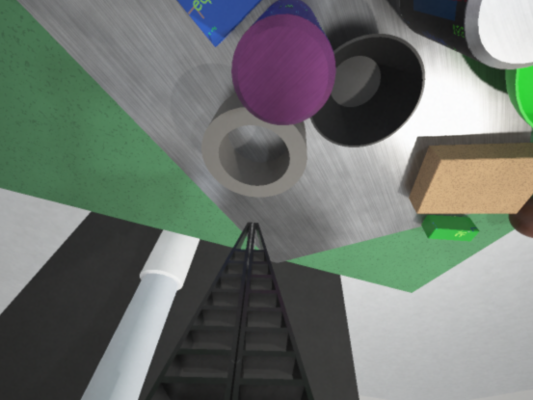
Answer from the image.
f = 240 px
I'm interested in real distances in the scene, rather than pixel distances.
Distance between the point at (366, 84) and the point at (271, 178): 14cm
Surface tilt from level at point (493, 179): 0°
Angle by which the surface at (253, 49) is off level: 0°
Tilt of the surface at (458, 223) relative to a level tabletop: 90°
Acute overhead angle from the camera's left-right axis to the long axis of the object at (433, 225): 0°
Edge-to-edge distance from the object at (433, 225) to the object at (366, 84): 19cm
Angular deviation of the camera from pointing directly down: 44°
